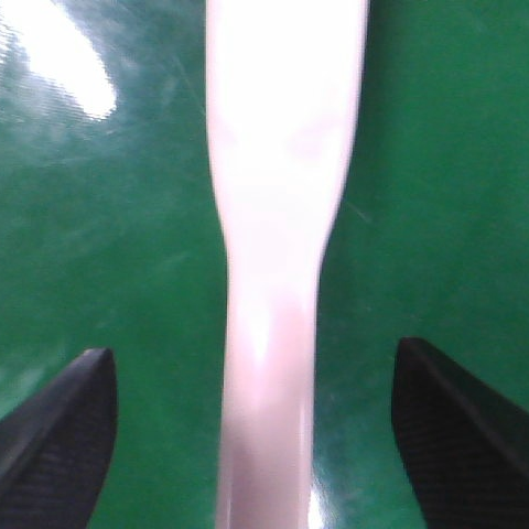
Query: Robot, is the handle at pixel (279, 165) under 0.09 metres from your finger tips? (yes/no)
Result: yes
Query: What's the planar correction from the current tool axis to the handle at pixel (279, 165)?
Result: right 0.007 metres, then up 0.040 metres
